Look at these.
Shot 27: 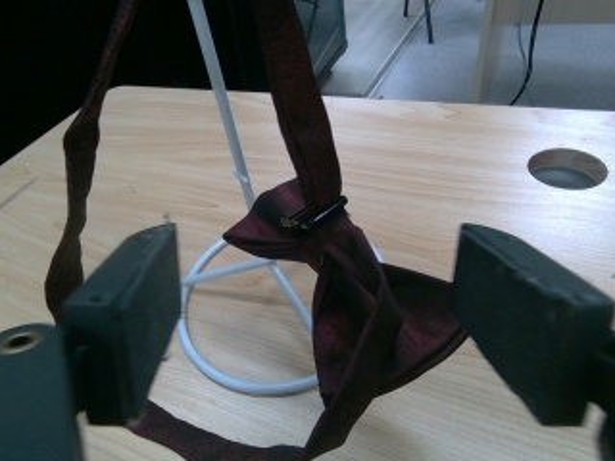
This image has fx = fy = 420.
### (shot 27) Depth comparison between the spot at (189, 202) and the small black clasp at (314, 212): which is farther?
The spot at (189, 202) is further away.

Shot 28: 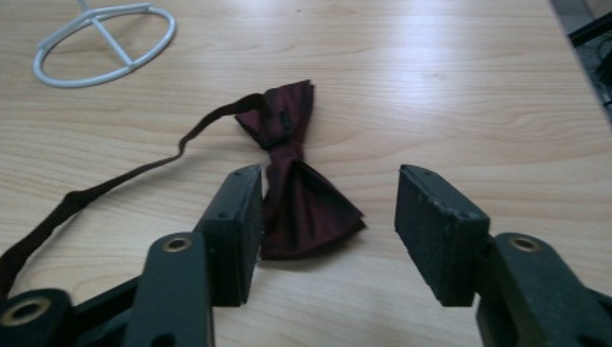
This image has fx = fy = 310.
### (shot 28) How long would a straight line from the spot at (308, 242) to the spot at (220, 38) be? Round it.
About 23 cm apart.

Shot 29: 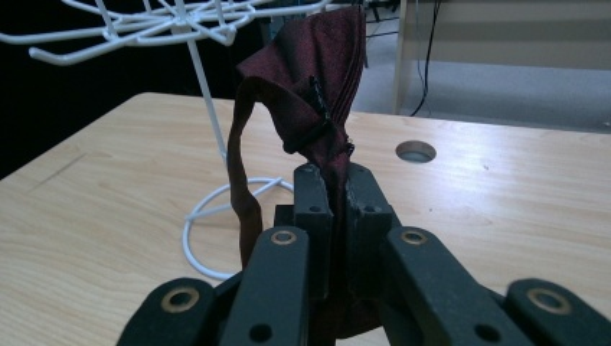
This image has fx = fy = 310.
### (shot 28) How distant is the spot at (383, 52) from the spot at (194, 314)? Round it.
Just about 25 cm.

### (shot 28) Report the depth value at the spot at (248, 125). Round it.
It's roughly 20 cm from the lens.

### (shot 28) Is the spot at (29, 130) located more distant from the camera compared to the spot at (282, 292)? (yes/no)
yes

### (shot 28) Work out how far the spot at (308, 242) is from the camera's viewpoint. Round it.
I'd say 15 cm.

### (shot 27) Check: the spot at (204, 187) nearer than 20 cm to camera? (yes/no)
no

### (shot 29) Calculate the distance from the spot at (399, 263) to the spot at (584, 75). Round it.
I'd say 239 cm.

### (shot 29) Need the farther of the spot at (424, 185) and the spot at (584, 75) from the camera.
The spot at (584, 75) is further away.

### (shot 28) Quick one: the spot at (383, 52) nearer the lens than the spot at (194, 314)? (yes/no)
no

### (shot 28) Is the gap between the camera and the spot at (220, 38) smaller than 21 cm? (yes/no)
no

